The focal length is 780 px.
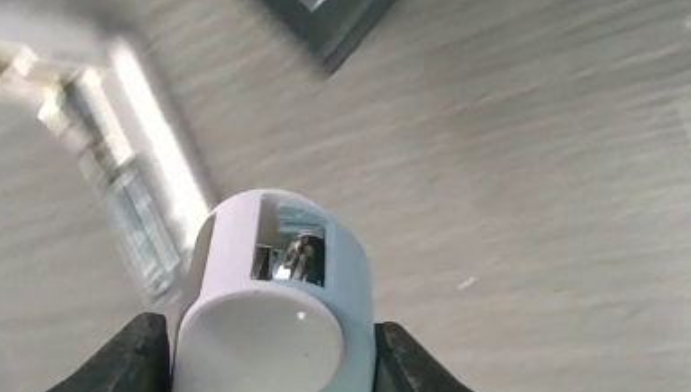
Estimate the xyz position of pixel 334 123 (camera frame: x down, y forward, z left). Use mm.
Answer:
(-23, 259, 4)

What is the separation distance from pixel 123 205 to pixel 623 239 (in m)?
0.172

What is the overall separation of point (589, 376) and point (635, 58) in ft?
0.329

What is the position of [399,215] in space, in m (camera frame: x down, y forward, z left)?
(0.007, 0.260, -0.017)

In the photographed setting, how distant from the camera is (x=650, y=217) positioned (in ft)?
0.730

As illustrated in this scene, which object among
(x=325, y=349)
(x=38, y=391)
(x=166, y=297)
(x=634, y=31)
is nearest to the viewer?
(x=325, y=349)

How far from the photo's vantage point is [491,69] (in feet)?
0.748

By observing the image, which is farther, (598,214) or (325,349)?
(598,214)

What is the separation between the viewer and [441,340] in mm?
270

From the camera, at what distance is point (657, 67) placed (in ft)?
0.681

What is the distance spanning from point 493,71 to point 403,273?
0.252 ft

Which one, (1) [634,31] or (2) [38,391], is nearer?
(1) [634,31]

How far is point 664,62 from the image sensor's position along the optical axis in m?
0.206

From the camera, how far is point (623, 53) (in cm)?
21.1

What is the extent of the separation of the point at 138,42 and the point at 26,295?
166 mm

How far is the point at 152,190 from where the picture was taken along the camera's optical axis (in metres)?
0.286

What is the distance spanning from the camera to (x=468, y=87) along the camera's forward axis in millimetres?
233

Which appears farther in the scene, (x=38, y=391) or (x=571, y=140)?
(x=38, y=391)

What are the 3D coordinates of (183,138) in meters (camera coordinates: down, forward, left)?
(-0.021, 0.292, 0.062)

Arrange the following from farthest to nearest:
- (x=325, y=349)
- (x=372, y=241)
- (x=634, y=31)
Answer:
(x=372, y=241) → (x=634, y=31) → (x=325, y=349)

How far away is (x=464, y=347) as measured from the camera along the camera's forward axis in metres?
0.267

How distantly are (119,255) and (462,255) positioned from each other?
6.22 inches

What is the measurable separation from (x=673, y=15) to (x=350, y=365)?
0.133 meters
